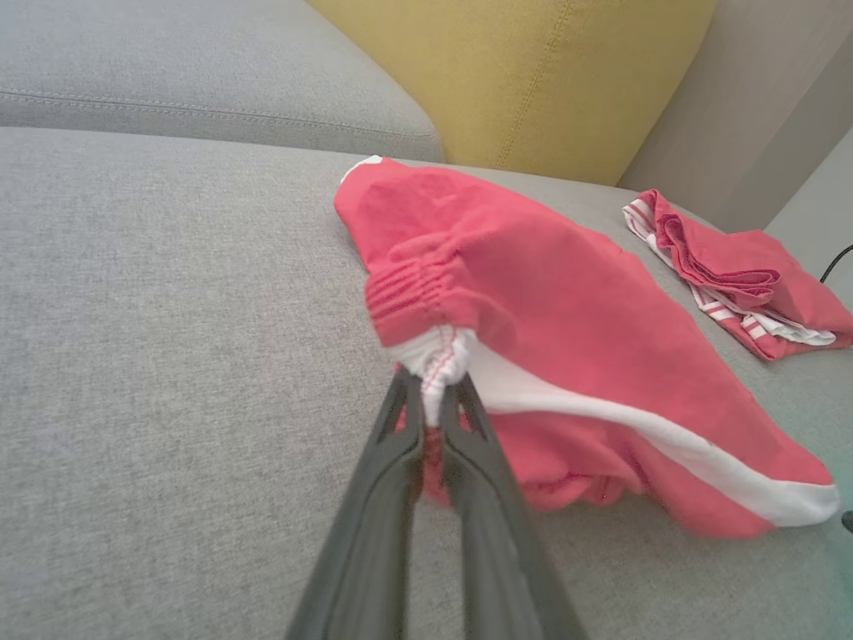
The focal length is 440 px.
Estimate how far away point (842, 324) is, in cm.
37.4
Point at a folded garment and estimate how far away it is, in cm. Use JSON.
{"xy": [741, 276], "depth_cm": 32.4}
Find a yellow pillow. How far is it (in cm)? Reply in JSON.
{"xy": [518, 71], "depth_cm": 56.0}
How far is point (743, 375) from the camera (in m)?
0.288
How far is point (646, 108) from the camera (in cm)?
65.1
